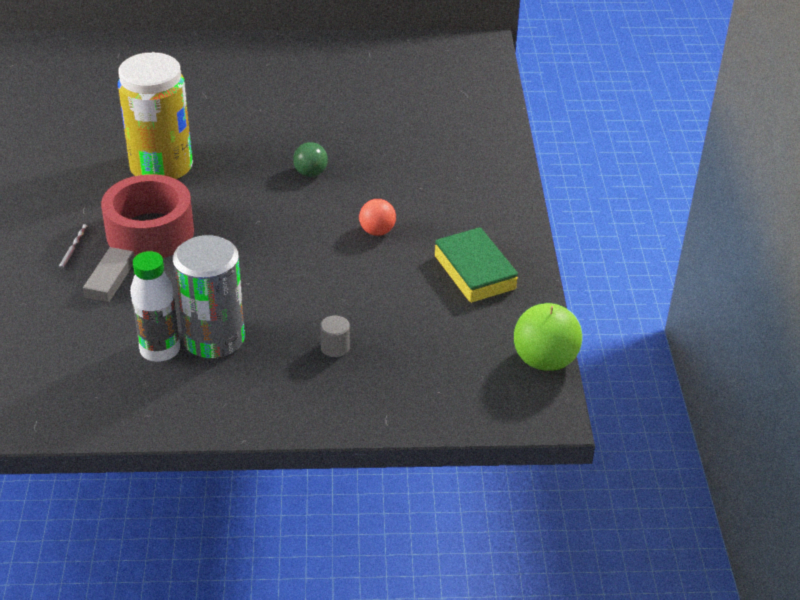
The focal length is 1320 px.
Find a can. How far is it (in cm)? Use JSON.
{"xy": [209, 296], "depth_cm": 133.9}
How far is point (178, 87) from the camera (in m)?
1.56
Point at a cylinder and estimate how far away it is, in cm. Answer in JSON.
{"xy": [335, 336], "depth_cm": 138.6}
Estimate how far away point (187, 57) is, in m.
1.85
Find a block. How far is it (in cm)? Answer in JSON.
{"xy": [109, 274], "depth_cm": 147.6}
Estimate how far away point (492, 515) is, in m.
2.05
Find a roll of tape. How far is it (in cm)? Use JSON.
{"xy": [147, 201], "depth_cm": 157.5}
